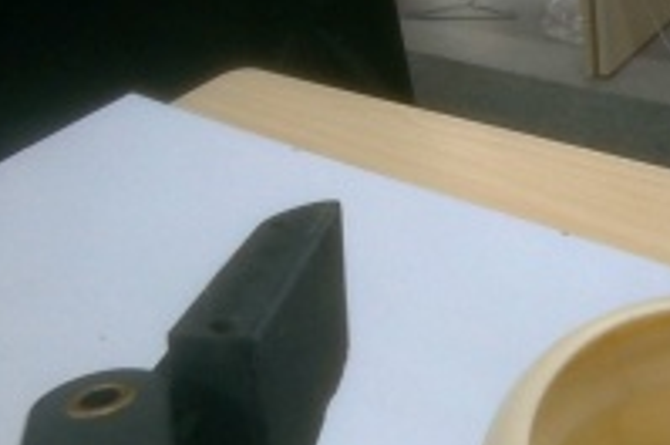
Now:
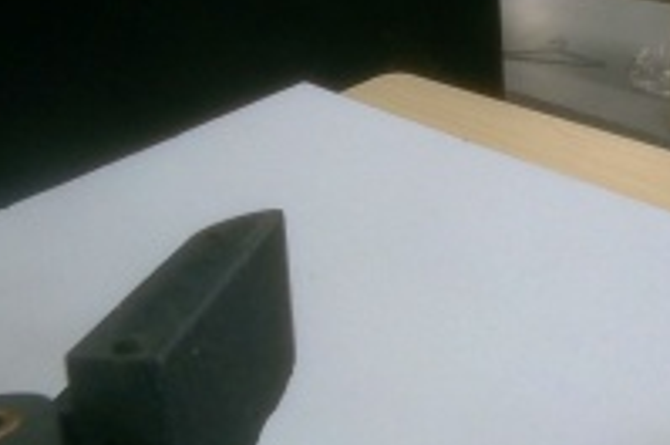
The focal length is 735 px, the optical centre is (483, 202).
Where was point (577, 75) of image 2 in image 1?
[489, 30]
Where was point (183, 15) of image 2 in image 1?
[25, 20]
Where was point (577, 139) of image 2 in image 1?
[427, 131]
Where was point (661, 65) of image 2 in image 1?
[573, 11]
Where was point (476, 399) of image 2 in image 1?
out of view
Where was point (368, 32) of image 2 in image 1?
[250, 12]
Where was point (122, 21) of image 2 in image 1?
out of view
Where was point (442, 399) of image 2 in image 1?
out of view
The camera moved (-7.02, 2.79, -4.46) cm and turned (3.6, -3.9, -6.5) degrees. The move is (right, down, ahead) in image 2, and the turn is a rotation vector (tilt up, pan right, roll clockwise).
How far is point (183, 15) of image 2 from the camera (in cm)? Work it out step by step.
Same point in image 1: (25, 20)
Lens distortion: small
With the camera's turn undone = (25, 20) rotated by (-3.6, 3.9, 6.5) degrees = (117, 29)
Parallax in x = 117 - 183 = -66 px
Pixels from centre = 117 - 483 = -366 px
Depth = (focal length × move right - pixels from centre × move ahead) / parallax = (735 × (-7.02) - (-366) × (-4.46)) / (-66) = (-5159.7 - 1632.36) / (-66) = -6792.06 / (-66) = 102.9 cm
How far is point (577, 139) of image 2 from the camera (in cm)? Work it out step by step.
Same point in image 1: (427, 131)
Lens distortion: small
With the camera's turn undone = (427, 131) rotated by (-3.6, 3.9, 6.5) degrees = (483, 174)
Parallax in x = 483 - 577 = -94 px
Pixels from centre = 483 - 483 = 0 px
Depth = (focal length × move right - pixels from centre × move ahead) / parallax = (735 × (-7.02) - 0 × (-4.46)) / (-94) = (-5159.7 - 0) / (-94) = -5159.7 / (-94) = 54.9 cm
